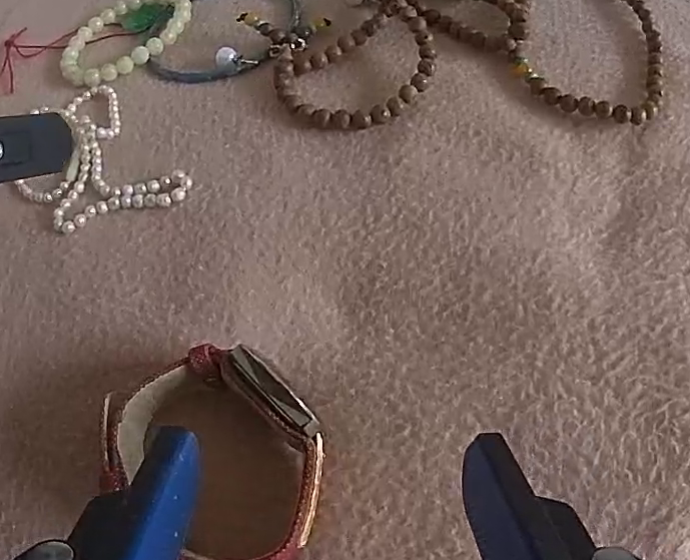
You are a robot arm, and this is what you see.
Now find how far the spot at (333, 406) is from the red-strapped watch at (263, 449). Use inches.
1 in.
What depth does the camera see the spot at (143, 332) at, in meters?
0.18 m.
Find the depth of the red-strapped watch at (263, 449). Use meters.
0.16 m.
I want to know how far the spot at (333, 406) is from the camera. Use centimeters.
17 cm.
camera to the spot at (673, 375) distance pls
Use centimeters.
16 cm.
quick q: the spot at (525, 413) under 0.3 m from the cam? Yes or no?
Yes.
